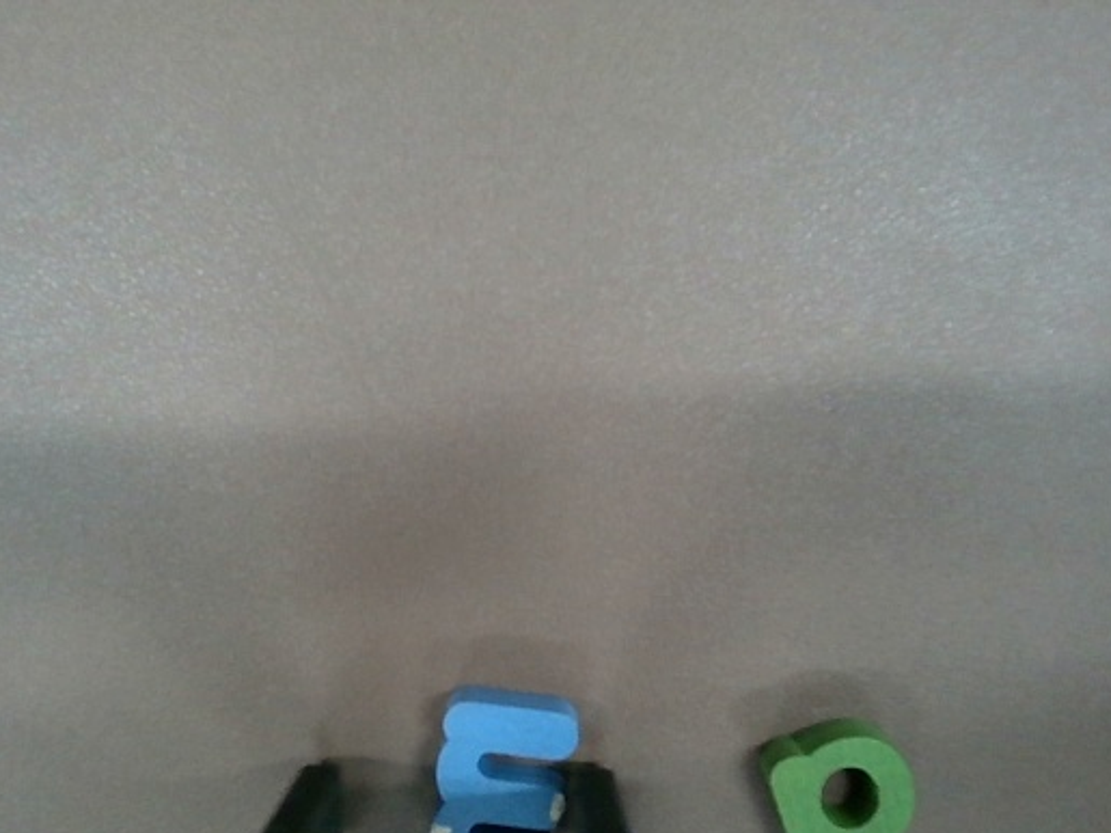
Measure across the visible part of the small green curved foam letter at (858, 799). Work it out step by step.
Real size ≈ 2.3 cm
Edges: (784, 827), (910, 781)
Size in the image = sqrt((910 - 784)^2 + (827 - 781)^2) = 134 px
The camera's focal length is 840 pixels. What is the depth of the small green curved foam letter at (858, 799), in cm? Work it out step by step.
Depth = focal length * real size / size in the image = 840 * 2.3 / 134 = 14.4 cm
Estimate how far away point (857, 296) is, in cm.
14.0
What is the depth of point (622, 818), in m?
0.139
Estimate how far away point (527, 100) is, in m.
0.135
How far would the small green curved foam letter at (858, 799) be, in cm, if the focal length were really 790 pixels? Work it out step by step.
Depth = focal length * real size / size in the image = 790 * 2.3 / 134 = 13.6 cm
